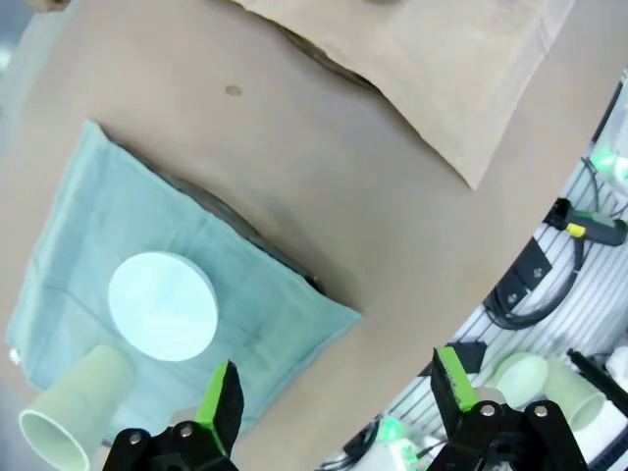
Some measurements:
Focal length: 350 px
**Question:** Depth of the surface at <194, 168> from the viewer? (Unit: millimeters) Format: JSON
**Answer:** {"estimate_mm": 330}

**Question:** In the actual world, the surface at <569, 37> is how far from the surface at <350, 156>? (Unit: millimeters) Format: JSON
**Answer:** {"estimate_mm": 324}

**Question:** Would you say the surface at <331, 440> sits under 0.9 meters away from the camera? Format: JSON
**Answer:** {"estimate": true}

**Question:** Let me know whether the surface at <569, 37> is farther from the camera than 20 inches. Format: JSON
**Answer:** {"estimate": false}

